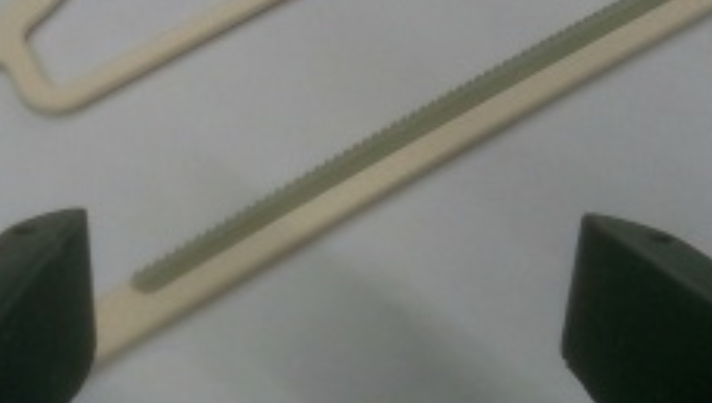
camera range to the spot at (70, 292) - 0.084 m
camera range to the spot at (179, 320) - 0.138 m
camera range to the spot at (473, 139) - 0.154 m
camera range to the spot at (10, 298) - 0.068 m
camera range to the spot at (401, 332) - 0.139 m
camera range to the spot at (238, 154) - 0.151 m
